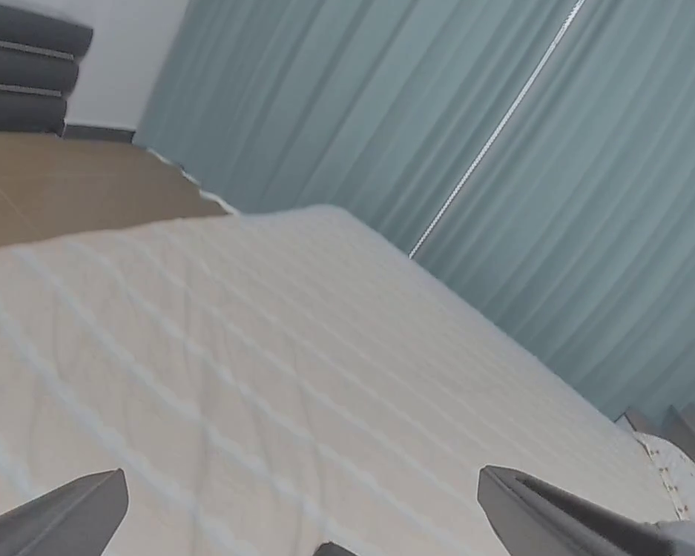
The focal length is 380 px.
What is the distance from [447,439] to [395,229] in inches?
47.32

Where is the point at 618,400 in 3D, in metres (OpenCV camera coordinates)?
(1.276, 0.554, 1.555)

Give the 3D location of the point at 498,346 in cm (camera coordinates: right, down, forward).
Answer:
(46.4, 20.7, 114.1)

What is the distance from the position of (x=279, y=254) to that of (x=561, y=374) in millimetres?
1470

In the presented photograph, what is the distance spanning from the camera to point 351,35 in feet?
4.978

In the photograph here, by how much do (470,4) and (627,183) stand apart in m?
0.953

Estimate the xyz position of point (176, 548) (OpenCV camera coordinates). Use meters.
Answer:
(-0.117, 0.194, 0.219)

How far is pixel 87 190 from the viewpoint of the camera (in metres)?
1.286

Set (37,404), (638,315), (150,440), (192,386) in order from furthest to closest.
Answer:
(638,315), (192,386), (150,440), (37,404)

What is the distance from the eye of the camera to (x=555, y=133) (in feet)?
4.613

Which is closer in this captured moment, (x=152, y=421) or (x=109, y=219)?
(x=152, y=421)

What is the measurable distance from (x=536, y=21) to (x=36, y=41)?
6.731 feet

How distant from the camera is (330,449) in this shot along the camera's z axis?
401 millimetres

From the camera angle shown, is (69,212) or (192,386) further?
(69,212)

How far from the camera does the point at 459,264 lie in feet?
5.340

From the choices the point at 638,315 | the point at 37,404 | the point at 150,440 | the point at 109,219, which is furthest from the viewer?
the point at 638,315

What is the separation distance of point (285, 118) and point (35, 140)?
1169 mm

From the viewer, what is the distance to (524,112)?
142.1 cm

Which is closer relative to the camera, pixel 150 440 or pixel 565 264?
pixel 150 440

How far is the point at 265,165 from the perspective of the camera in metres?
1.761

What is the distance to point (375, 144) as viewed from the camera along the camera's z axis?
1.610 metres

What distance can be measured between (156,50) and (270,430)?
2085mm

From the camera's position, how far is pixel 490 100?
144.5 centimetres
